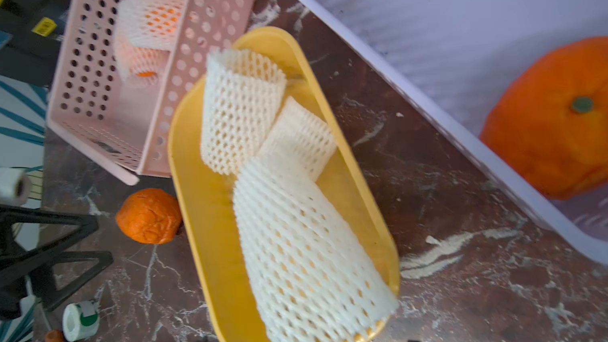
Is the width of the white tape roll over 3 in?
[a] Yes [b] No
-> b
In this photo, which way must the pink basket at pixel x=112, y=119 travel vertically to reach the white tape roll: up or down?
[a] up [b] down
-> b
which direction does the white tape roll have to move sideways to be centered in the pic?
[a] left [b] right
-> b
